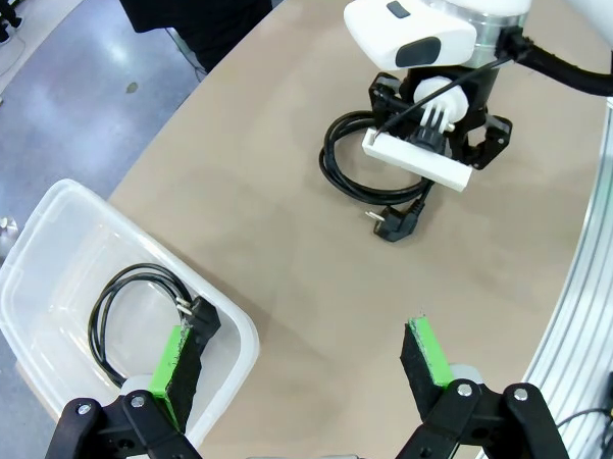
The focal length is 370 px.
Measured from the camera, the spot at <19, 125> is 1919 millimeters away.
From where the picture was taken, the spot at <262, 264> is about 436 millimeters away.
The distance from the camera to the spot at <247, 397> comes out to 386 millimeters.
The scene depth at the spot at <220, 289> is 432 millimeters.
